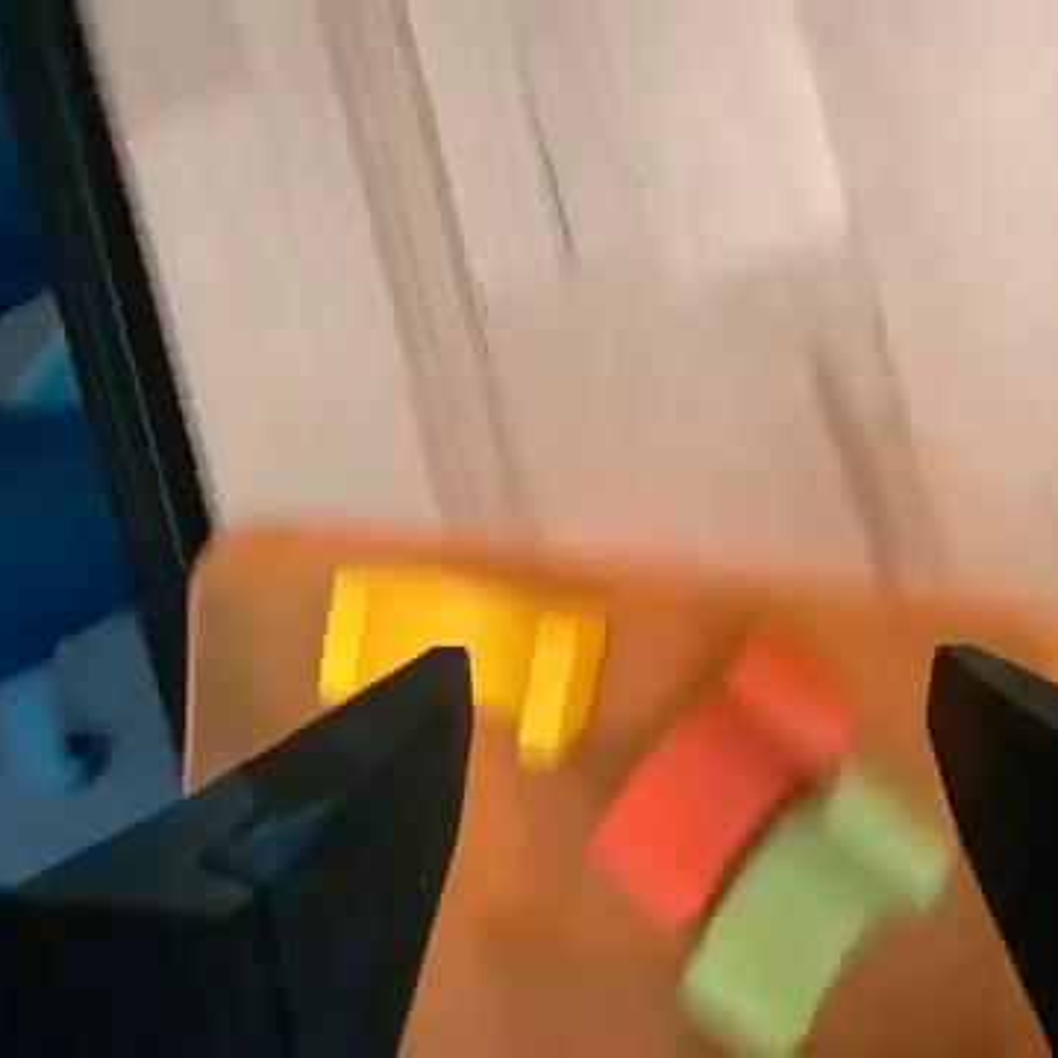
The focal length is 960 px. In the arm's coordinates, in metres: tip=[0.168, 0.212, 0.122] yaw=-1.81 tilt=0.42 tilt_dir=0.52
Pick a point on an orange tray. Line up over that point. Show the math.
Orange tray: pixel (248, 653)
Spot straight below the gripper: (821, 574)
Error right in the image ~ -0.116 m
Error up in the image ~ -0.015 m
Image right, in the arm's axes = (cos(yaw), sin(yaw)) = (cos(-1.81), sin(-1.81)) = (-0.237, -0.972)
Image up, in the arm's axes = (-sin(yaw), cos(yaw)) = (0.972, -0.237)
Move = error right * image right + error up * image up = -0.116 * (-0.237, -0.972) + (-0.015) * (0.972, -0.237) = (0.013, 0.116) m
Goal = tip + move = (0.168, 0.212) + (0.013, 0.116) = (0.181, 0.328) m
Distance to move = sqrt(0.013**2 + 0.116**2) = 0.117 m
Already lined up (within 0.02 m)? 0.117 >= 0.02, so no
